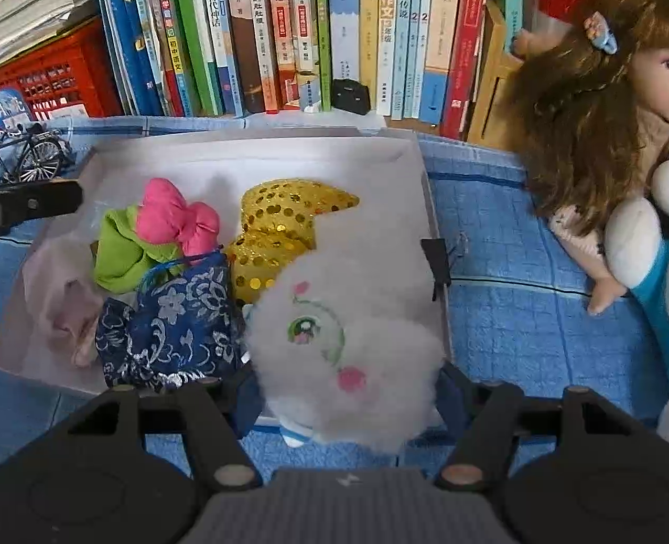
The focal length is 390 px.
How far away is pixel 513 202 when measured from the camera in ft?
0.970

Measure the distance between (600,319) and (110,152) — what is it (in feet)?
1.424

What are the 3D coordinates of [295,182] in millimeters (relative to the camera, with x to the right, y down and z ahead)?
(-26, -61, 260)

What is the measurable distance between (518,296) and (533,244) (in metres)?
0.053

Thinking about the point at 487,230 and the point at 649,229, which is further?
the point at 487,230

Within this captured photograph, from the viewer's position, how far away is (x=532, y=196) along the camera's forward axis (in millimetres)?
298

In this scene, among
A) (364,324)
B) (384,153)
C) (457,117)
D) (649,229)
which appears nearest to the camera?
(364,324)

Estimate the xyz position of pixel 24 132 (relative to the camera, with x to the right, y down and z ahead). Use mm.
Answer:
(-376, -166, 339)

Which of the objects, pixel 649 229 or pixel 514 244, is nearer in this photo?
pixel 649 229

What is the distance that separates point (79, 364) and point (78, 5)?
1.020 ft

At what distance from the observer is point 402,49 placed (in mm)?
316

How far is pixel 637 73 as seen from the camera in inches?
6.87

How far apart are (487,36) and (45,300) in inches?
14.87

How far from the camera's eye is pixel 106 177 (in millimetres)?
316

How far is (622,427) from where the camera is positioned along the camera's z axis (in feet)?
0.199

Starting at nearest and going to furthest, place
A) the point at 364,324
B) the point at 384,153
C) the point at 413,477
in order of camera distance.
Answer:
the point at 413,477 < the point at 364,324 < the point at 384,153

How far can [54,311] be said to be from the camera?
0.193 m

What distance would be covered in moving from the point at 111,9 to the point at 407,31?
0.282m

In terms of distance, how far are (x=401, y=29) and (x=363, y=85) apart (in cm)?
7.4

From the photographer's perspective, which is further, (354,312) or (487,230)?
(487,230)

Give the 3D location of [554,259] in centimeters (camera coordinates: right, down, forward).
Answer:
(16.5, -0.9, 26.2)

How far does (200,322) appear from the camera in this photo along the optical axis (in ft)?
0.638

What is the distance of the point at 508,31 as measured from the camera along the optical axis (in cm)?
26.5
